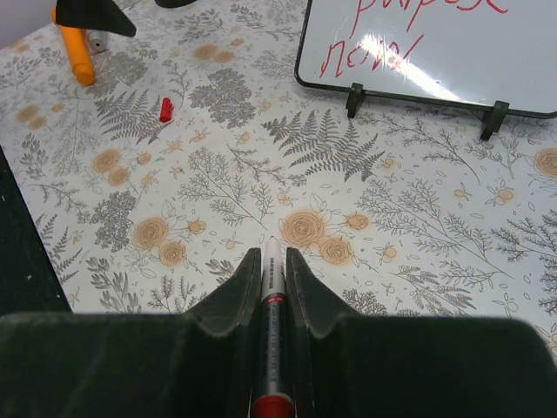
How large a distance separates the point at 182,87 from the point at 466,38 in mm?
376

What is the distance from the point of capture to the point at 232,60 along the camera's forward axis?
52.3 cm

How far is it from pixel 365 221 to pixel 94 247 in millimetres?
302

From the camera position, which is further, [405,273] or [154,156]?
[154,156]

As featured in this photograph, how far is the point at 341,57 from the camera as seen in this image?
0.41m

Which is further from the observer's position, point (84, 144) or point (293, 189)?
point (84, 144)

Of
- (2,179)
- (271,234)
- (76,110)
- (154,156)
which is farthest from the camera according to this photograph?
(76,110)

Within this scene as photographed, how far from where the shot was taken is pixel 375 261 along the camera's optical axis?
32.2cm

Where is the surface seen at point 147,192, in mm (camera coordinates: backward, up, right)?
(-416, 25, -160)

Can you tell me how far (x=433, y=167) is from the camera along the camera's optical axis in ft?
1.20

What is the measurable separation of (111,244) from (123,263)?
32mm

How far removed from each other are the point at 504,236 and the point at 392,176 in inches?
4.70

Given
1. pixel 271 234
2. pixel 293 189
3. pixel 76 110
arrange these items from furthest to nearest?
pixel 76 110
pixel 293 189
pixel 271 234

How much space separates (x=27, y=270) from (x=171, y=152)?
0.21 m

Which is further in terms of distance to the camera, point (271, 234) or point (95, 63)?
point (95, 63)

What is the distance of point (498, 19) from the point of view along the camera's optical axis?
0.35 meters

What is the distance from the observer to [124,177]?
43.5 centimetres

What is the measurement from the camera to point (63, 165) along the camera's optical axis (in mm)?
467

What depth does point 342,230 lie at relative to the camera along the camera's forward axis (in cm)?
34.5

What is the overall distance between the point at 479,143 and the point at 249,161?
259 mm

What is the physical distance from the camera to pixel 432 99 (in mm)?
380

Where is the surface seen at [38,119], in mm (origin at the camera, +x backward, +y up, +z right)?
(-533, 147, -378)

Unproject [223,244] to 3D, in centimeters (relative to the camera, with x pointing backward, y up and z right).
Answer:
(-36.0, -3.3, -5.8)
